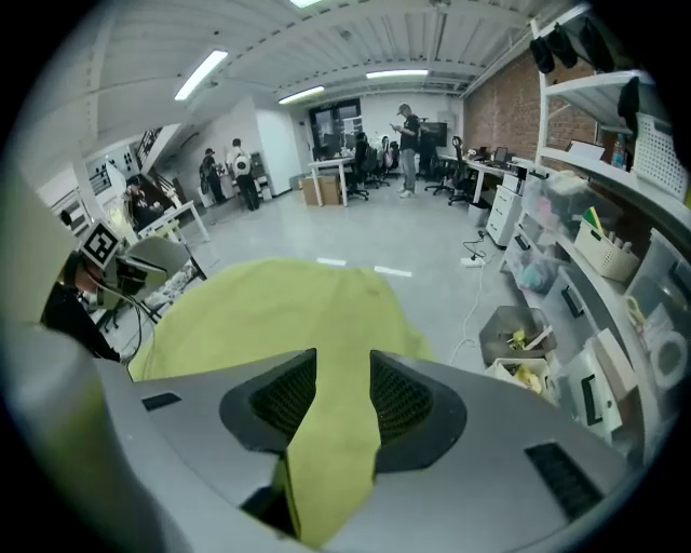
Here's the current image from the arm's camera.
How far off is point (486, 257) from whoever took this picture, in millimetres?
Somewhere near 1273 millimetres.
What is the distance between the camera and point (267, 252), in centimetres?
Point (267, 252) sits about 175 centimetres away.
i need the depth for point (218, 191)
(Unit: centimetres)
385 centimetres, roughly.
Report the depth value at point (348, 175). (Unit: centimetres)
262 centimetres from the camera.
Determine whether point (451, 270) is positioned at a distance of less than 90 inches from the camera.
yes
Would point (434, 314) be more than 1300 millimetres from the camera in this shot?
no
